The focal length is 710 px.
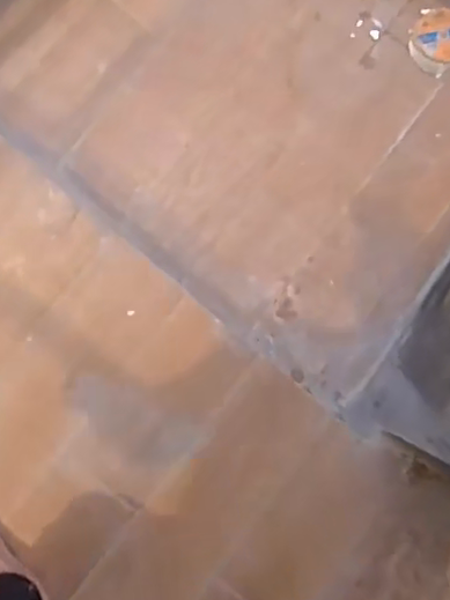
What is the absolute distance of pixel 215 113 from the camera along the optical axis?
1.25 metres

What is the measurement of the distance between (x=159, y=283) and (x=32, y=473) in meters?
0.34

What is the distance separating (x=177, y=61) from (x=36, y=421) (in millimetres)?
649

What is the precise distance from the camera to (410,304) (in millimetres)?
1317

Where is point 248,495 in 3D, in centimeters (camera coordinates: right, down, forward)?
(3.4, 29.7, 118.3)

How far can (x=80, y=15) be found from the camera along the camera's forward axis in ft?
3.99

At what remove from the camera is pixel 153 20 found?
1220 mm

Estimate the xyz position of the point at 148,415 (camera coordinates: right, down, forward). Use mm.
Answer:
(-119, 171, 1136)

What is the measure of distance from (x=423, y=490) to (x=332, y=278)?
1.231ft

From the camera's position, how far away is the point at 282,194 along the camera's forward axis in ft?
4.22

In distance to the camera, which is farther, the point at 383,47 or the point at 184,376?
the point at 383,47

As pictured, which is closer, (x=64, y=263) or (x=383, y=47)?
(x=64, y=263)

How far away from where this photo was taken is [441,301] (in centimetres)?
127.2

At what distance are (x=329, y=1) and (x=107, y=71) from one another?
443 millimetres

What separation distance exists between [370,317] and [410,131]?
357mm

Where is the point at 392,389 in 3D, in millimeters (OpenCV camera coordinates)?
(286, 144, 1278)

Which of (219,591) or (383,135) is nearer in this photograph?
(219,591)

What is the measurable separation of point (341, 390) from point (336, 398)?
18mm

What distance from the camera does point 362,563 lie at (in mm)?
1225

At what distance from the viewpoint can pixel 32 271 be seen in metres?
1.09

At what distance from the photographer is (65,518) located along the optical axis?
3.696 ft
